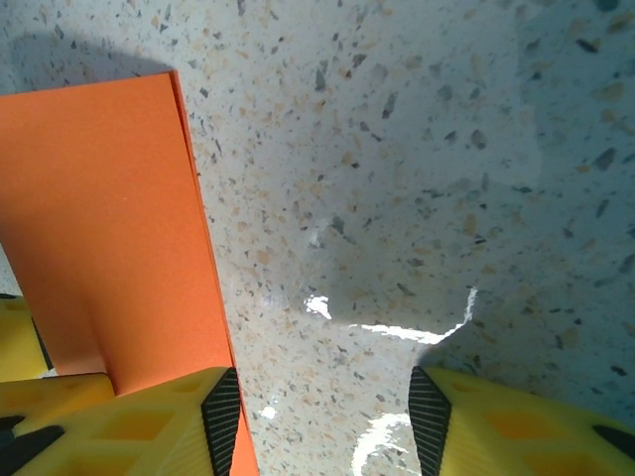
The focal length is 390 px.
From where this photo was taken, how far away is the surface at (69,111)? That's 115 mm.
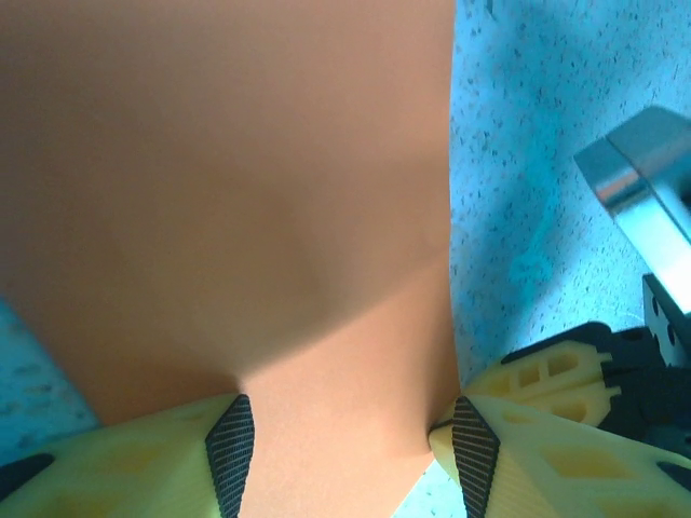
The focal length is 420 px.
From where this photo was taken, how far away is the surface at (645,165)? That's 90 mm.
